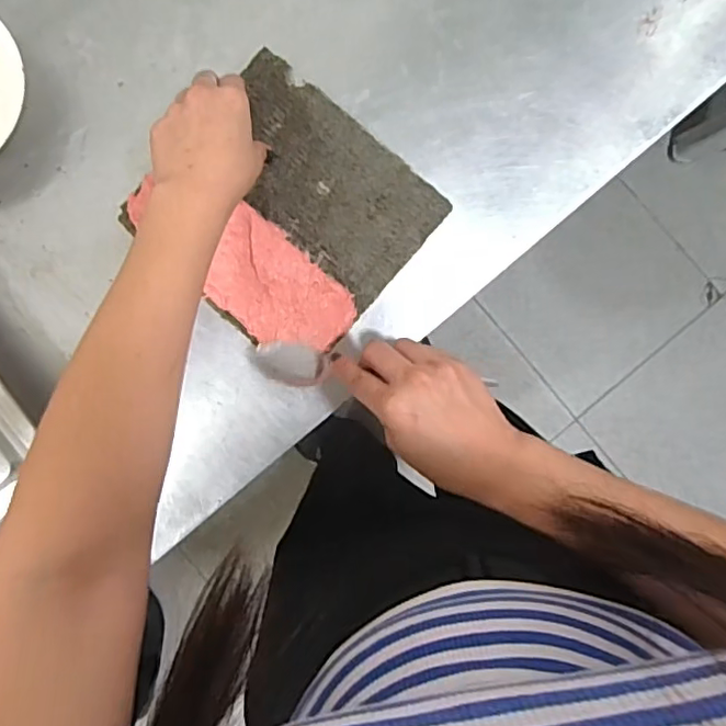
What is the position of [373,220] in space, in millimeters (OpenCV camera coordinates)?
(7, -111, 466)

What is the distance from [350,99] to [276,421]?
0.259 meters

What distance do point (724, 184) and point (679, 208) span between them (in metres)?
0.090

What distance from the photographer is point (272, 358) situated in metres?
0.445

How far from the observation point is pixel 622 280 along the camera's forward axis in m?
1.331

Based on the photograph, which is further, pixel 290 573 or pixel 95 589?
pixel 290 573

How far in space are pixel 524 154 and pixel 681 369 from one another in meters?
1.042

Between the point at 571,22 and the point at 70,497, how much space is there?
19.26 inches

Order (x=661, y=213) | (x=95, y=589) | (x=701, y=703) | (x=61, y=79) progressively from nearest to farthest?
(x=701, y=703)
(x=95, y=589)
(x=61, y=79)
(x=661, y=213)

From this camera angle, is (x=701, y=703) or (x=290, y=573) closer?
(x=701, y=703)

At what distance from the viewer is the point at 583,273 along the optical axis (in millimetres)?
1322

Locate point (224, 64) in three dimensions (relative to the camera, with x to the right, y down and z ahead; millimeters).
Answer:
(-110, -237, 446)

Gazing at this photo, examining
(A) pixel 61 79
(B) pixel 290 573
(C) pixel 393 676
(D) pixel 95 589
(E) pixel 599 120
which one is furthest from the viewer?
(B) pixel 290 573

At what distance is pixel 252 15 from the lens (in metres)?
0.445

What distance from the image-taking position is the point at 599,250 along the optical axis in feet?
4.328

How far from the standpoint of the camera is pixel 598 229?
1313 mm

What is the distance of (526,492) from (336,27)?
363 millimetres

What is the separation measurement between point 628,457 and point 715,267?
0.428 meters

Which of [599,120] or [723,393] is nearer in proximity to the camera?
[599,120]

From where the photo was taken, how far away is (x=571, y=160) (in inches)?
19.01

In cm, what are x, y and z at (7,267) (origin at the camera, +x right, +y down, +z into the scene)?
(-28.1, -7.5, 44.6)

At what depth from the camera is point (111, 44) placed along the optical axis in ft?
1.439

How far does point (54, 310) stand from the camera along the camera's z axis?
1.490ft
